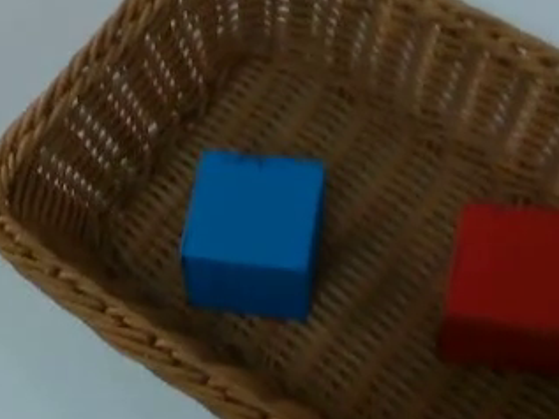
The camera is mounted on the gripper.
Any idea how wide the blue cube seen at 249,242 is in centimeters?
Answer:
For the blue cube seen at 249,242, the width is 5.1 centimeters.
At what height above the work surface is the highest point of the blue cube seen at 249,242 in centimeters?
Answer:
Measured up from the work surface, the highest point of the blue cube seen at 249,242 is at 6.4 centimeters.
